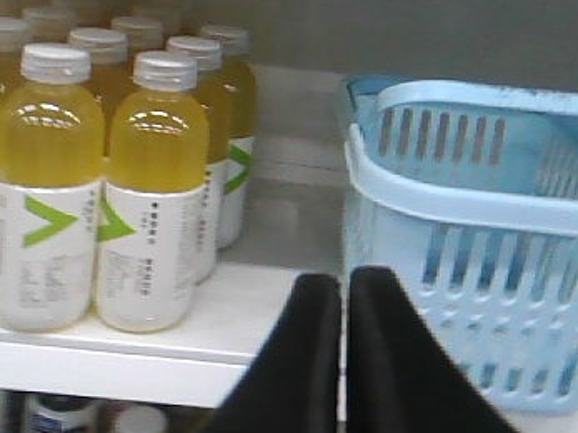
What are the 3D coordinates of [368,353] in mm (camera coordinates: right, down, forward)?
(9, 15, 93)

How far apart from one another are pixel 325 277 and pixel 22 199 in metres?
0.431

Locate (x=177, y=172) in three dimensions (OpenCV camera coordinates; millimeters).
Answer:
(-71, -28, 533)

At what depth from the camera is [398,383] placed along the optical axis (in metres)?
0.087

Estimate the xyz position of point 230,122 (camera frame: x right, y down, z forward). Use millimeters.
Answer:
(-45, -72, 636)

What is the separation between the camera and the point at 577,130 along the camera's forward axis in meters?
0.627

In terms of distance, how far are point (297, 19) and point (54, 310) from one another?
1.335 feet

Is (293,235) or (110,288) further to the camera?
(293,235)

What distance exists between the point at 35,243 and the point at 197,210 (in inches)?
3.98

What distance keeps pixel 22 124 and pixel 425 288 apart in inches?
10.36

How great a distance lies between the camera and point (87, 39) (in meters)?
0.558

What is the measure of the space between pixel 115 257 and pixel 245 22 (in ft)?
1.187

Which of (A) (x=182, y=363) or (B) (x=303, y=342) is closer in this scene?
(B) (x=303, y=342)

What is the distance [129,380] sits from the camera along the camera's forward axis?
558mm

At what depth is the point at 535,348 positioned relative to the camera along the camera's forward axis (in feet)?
1.671

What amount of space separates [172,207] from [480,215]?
0.198m

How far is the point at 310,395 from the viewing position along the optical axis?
8.5 centimetres

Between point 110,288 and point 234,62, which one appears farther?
point 234,62

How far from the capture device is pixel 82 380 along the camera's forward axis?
1.828 feet

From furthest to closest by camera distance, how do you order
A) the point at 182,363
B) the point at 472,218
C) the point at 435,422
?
the point at 182,363 → the point at 472,218 → the point at 435,422

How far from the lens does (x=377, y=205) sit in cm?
48.5

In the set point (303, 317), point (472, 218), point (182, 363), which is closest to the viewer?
point (303, 317)

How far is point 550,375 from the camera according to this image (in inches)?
20.40
